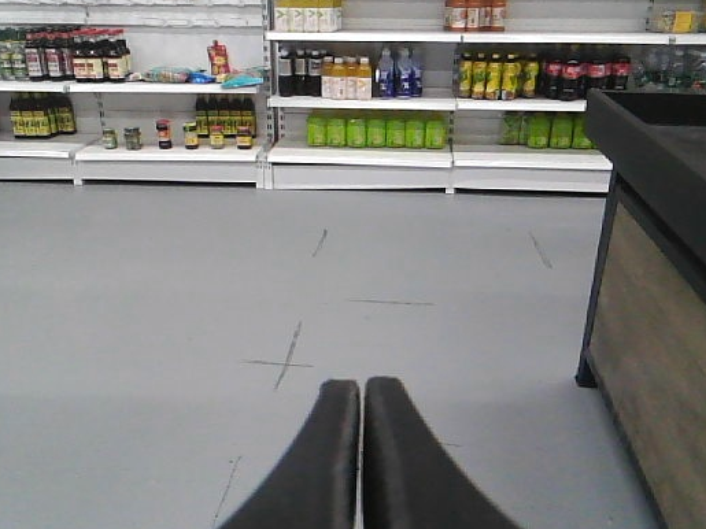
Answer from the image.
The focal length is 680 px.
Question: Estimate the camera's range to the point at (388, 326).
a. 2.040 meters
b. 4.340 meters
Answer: a.

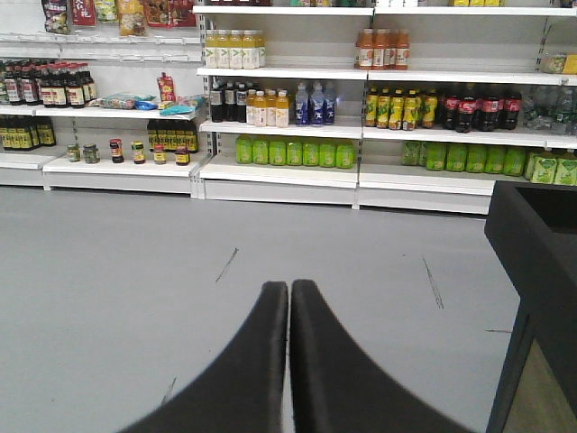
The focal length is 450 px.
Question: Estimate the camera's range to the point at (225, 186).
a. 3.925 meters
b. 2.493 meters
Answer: b.

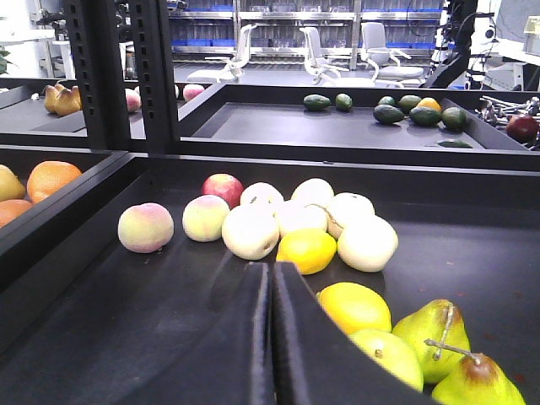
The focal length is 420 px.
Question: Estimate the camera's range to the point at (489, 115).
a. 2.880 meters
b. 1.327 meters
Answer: b.

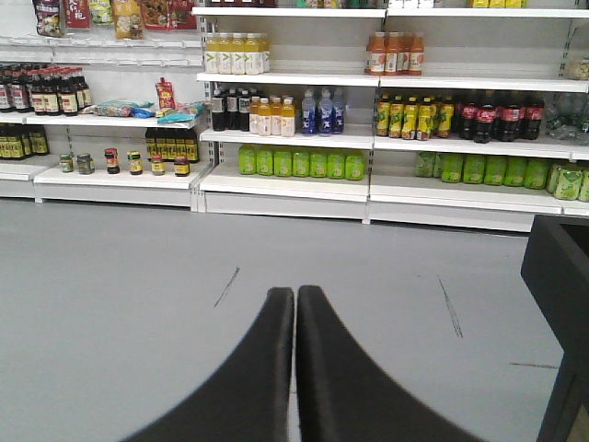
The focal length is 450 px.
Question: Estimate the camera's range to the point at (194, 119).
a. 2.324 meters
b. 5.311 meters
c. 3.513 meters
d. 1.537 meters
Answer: a.

